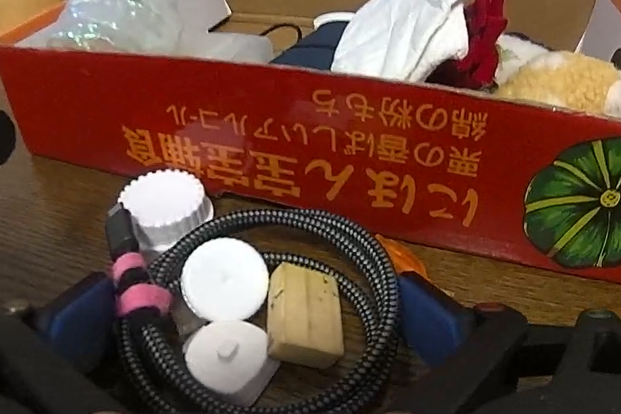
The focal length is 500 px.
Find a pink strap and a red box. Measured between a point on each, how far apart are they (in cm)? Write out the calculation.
Pink strap: at (155, 297), depth ≈ 13.0 cm
Red box: at (438, 166), depth ≈ 16.2 cm
Difference across the image ≈ 9.6 cm
Depth difference = 16.2 - 13.0 = 3.2 cm
Straight-line distance = √(difference across the image² + depth difference²) = √(9.6² + 3.2²) = 10.1 cm
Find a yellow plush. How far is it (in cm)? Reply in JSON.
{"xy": [561, 79], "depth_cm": 17.8}
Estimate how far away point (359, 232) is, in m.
0.151
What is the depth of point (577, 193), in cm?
14.2
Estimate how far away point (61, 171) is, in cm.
25.7
